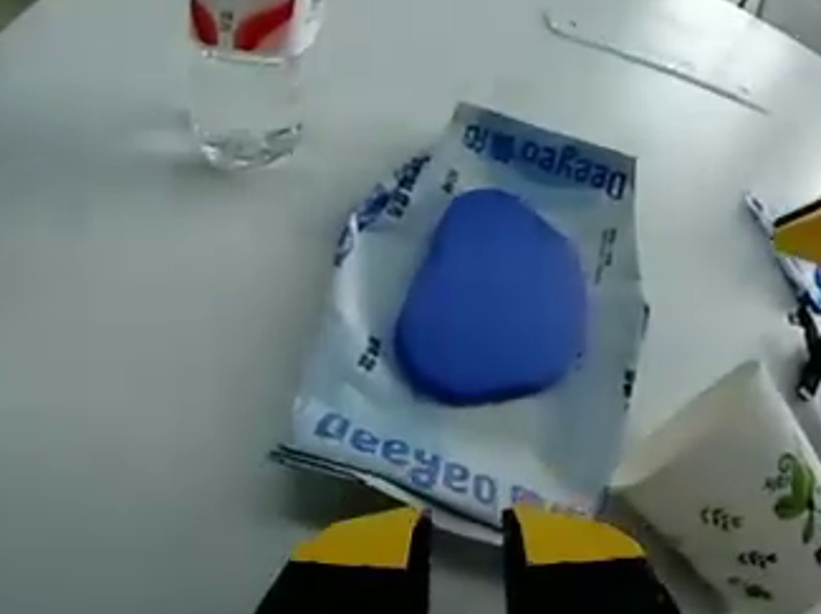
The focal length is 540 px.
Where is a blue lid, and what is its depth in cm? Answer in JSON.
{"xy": [491, 309], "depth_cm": 20.4}
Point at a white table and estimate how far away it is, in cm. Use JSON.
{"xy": [21, 357], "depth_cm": 13.9}
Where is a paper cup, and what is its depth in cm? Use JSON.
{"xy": [743, 493], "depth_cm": 13.4}
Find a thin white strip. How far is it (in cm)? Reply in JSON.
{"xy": [655, 51], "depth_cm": 51.3}
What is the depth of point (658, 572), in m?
0.164
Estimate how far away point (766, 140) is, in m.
0.467
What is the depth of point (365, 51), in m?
0.327
